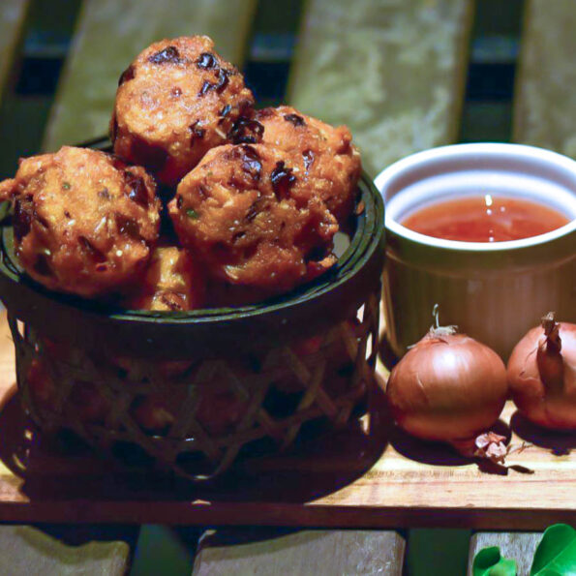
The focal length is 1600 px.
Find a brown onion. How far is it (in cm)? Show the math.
Location: (447, 387)
Endpoints: (390, 407), (504, 367)
Apparent size = sqrt((504 - 390)^2 + (407 - 367)^2) = 121 px
Actual size ≈ 3.8 cm
Depth = focal length * actual size / apparent size = 1600 * 3.8 / 121 = 50.2 cm
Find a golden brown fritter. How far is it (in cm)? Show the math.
Location: (252, 218)
Endpoints: (186, 177), (321, 258)
Apparent size = sqrt((321 - 186)^2 + (258 - 177)^2) = 157 px
Actual size ≈ 4.6 cm
Depth = focal length * actual size / apparent size = 1600 * 4.6 / 157 = 46.9 cm
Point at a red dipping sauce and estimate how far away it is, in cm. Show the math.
Location: (486, 219)
Endpoints: (401, 223), (567, 219)
Apparent size = sqrt((567 - 401)^2 + (223 - 219)^2) = 166 px
Actual size ≈ 5.7 cm
Depth = focal length * actual size / apparent size = 1600 * 5.7 / 166 = 54.9 cm
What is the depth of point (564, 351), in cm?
50.6
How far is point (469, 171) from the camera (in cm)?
56.4
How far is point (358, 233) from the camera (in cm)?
50.1
